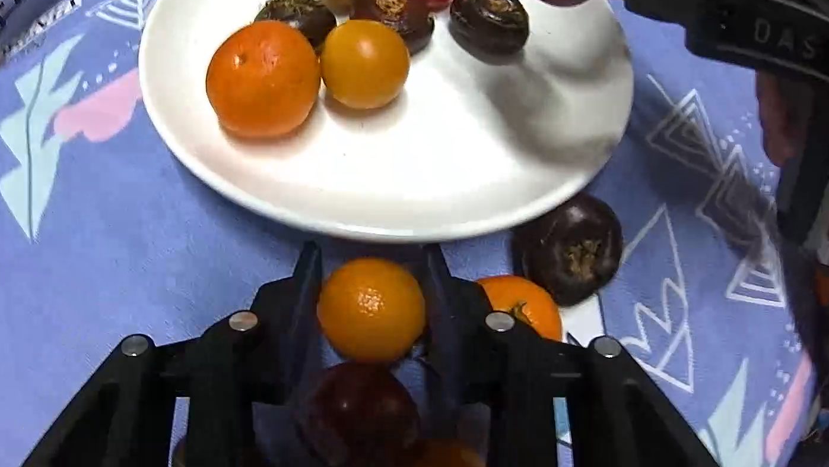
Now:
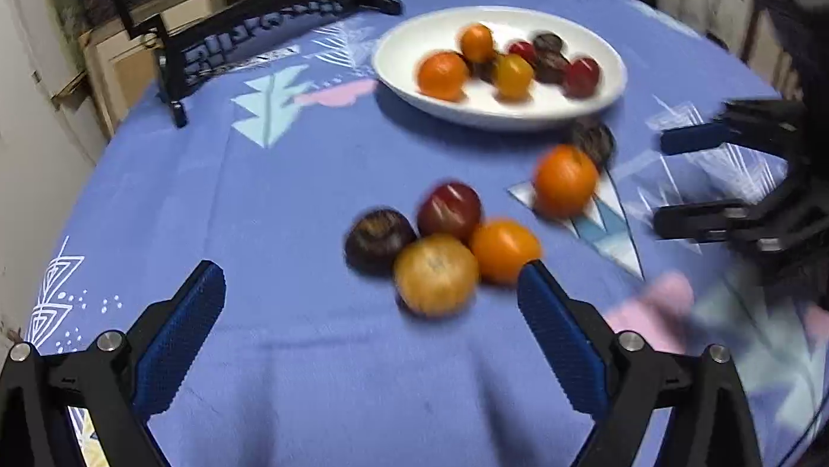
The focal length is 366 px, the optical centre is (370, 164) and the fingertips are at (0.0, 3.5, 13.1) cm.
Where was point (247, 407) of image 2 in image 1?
out of view
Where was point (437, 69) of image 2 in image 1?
[242, 71]
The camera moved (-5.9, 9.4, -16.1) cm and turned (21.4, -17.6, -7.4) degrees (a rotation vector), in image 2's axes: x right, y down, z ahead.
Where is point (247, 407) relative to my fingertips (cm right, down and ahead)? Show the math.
In image 1: out of view, so can't triangulate
Depth by eye: about 15.2 cm
Right of the camera: about -6.4 cm
Down from the camera: about 12.7 cm
Offset = (right, down, depth) - fingertips = (-6.4, 12.7, 15.2) - (0.0, 3.5, 13.1) = (-6.4, 9.2, 2.1) cm
Would the fingertips close on that exact spot? no
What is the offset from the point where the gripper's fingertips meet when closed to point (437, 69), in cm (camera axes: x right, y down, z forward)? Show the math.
In image 1: (242, 71)
Lens distortion: small
Without the rotation = (242, 71) rotated by (-21.4, 17.6, 7.4) degrees = (365, 204)
Disparity in y = 204 - 69 = 135 px
Pixels from centre = 204 - 164 = 40 px
Depth = (focal length * move down - pixels from centre * move ahead) / disparity = (366 * 9.4 - 40 * (-16.1)) / 135 = (3440.4 - (-644)) / 135 = 4084.4 / 135 = 30.3 cm
Right of the camera: about 5.8 cm
Down from the camera: about -8.1 cm
Offset = (right, down, depth) - fingertips = (5.8, -8.1, 30.3) - (0.0, 3.5, 13.1) = (5.8, -11.6, 17.2) cm
Would the fingertips close on that exact spot? no
